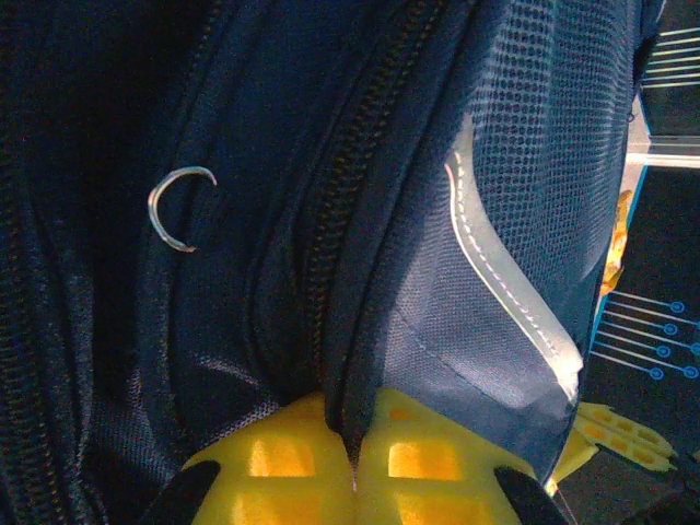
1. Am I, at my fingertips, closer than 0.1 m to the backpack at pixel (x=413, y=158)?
yes
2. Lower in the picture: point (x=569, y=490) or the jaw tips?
point (x=569, y=490)
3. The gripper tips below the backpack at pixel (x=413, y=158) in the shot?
yes
